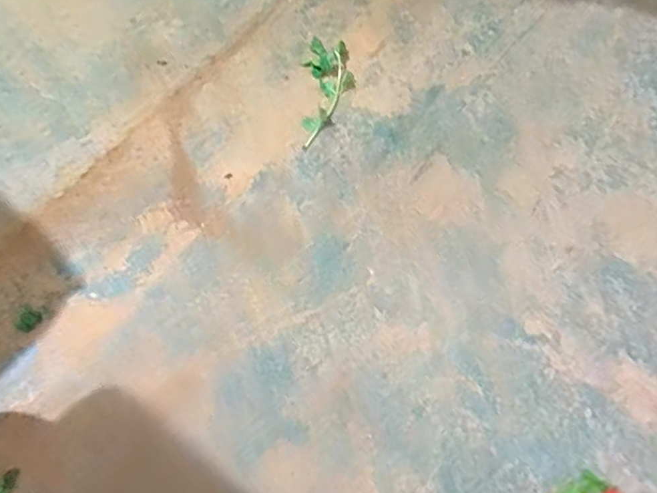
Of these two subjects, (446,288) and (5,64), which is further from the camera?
(5,64)

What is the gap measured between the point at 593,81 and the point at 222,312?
23.31 inches

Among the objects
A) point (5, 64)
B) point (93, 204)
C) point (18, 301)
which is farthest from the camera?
point (5, 64)

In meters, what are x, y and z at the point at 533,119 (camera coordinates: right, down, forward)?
(0.274, -0.170, 0.654)

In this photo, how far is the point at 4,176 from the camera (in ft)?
2.036

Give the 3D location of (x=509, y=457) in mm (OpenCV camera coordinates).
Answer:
(174, 203, 471)

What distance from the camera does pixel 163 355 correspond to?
0.512 meters

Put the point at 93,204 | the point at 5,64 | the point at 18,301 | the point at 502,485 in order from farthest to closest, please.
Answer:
the point at 5,64 → the point at 93,204 → the point at 18,301 → the point at 502,485

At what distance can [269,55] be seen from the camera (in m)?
0.706

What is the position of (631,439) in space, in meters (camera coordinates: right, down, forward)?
(0.296, 0.189, 0.478)

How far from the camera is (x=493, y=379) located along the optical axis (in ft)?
1.654

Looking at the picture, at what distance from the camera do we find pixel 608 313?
53.3cm

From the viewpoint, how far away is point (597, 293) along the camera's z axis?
1.783 feet

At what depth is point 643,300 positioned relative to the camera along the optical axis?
1.771 feet

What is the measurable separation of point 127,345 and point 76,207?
195mm

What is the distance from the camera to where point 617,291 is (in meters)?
0.545

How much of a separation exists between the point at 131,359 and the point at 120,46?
465 millimetres

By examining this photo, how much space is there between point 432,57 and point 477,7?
13.0cm

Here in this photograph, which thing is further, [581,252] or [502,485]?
[581,252]

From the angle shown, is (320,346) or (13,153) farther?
(13,153)

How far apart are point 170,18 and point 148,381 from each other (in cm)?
55.3

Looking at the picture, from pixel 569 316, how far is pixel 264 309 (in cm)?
33.3

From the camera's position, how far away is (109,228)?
58.2cm
